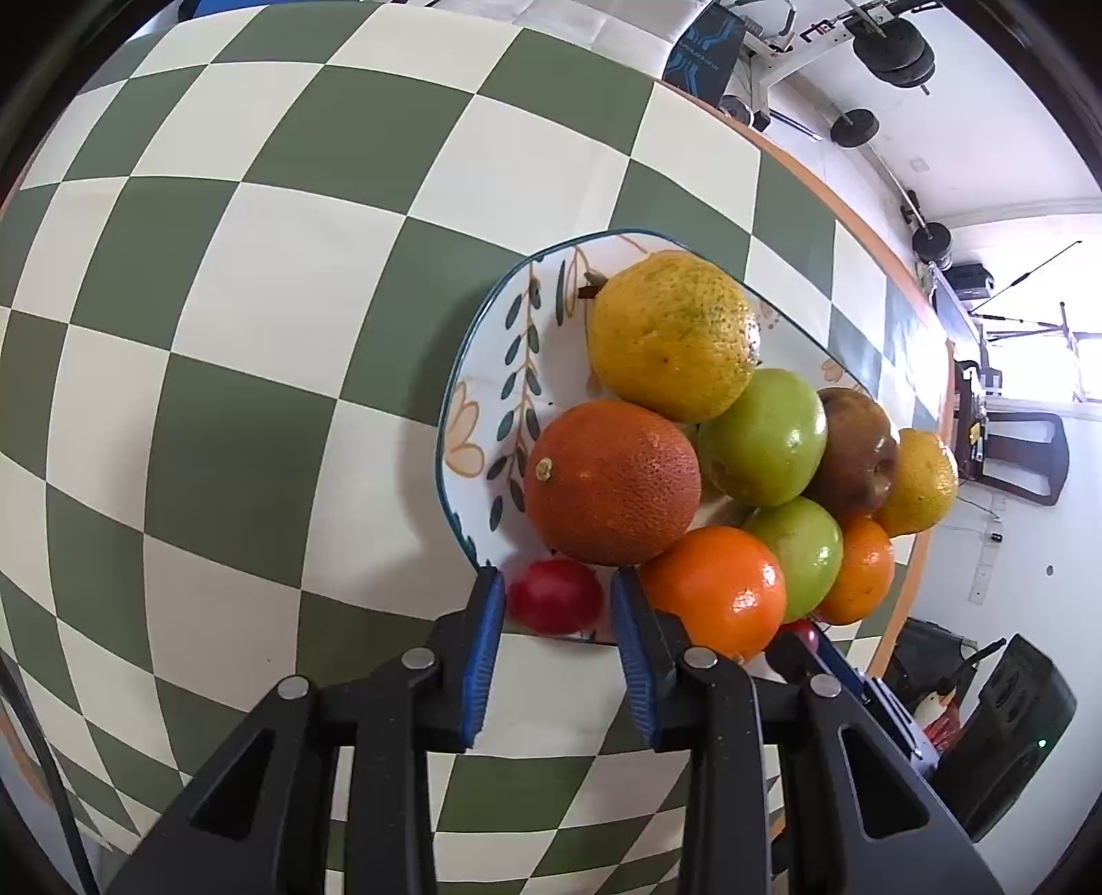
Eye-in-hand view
**Image-space vertical direction needed to move the small red fruit at (554, 595) onto the patterned plate at (481, 385): up or down?**
up

**Does the width of the dark orange at (610, 472) exceed 0.1 m?**
No.

**The location of the dark orange at (610, 472): how do I move the patterned plate at (481, 385) there, using the camera's left/right, up/down and forward/back? Answer in m. Count right and down and forward as positive.**
[0.039, 0.028, -0.020]

